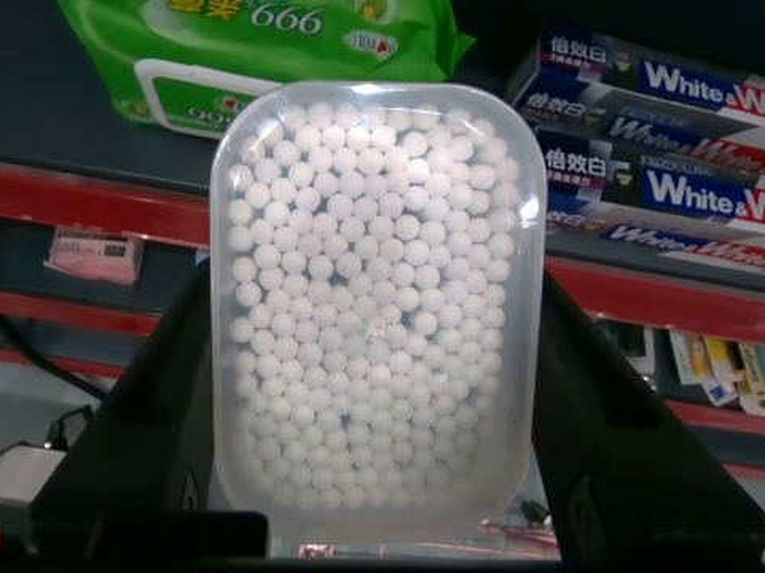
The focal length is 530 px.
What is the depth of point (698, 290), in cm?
36.1
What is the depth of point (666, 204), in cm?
31.0
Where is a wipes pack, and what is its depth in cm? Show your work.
Position in the image: (192, 56)
Endpoints: (99, 69), (451, 69)
Size in pixels = 451 - 99 = 352 px
Actual size ≈ 19.0 cm
Depth = focal length · actual size / size in pixels = 530 · 19.0 / 352 = 28.6 cm
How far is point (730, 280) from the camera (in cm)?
36.5
